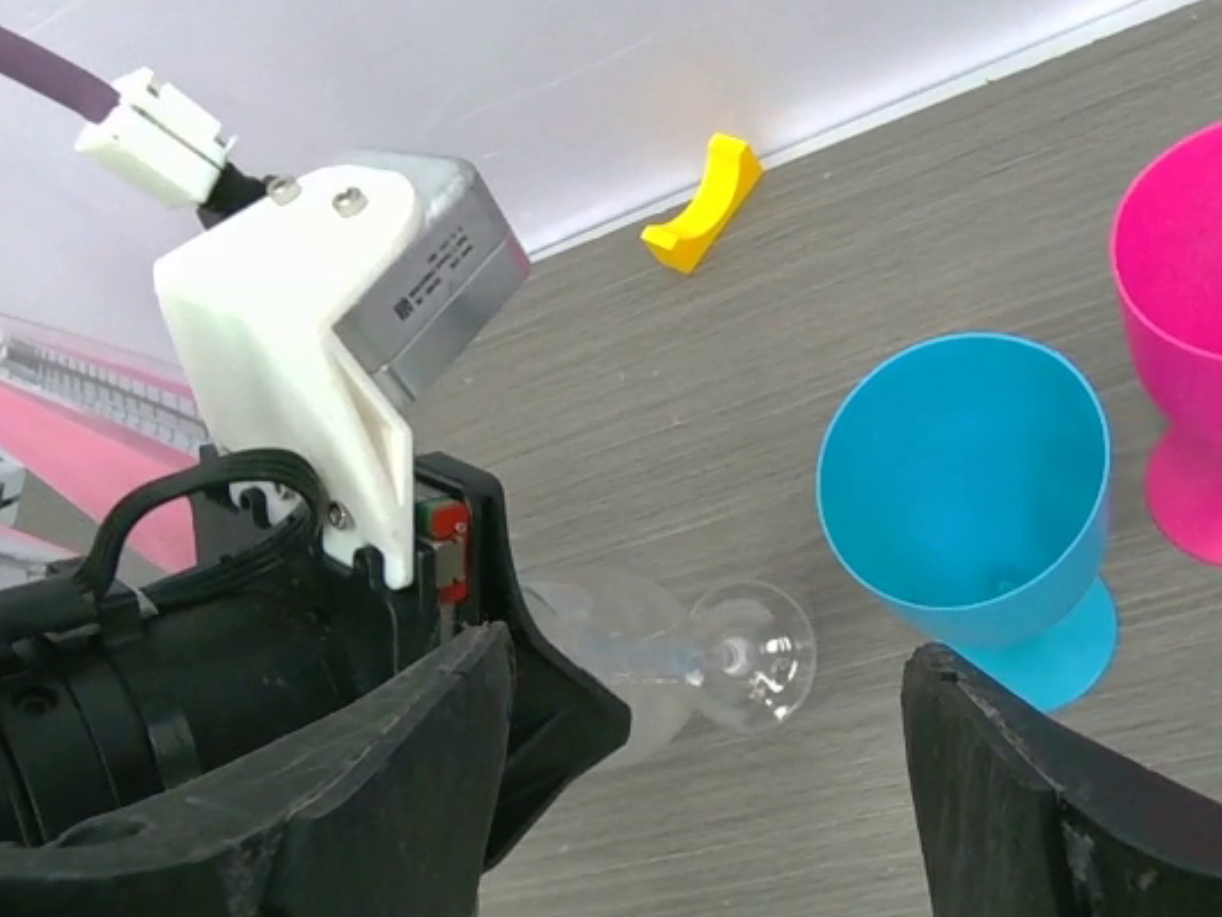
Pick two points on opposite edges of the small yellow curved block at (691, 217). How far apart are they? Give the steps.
True size ≈ 8.0 cm
Endpoints: (661, 260), (746, 143)
Size in pixels = √((746 - 661)² + (260 - 143)²) = 145 px
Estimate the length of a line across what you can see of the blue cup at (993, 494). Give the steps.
True size ≈ 8.8 cm
Endpoints: (849, 397), (1100, 566)
Size in pixels = √((1100 - 849)² + (566 - 397)²) = 303 px
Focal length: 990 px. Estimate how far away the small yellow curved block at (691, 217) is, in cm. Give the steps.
Distance from the camera = focal length × true size / size in pixels = 990 × 8.0 / 145 = 54.6 cm
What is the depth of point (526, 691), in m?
0.25
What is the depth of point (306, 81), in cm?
51.7
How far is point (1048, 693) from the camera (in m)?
0.40
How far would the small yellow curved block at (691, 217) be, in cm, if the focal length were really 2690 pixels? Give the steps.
Distance from the camera = focal length × true size / size in pixels = 2690 × 8.0 / 145 = 148.4 cm
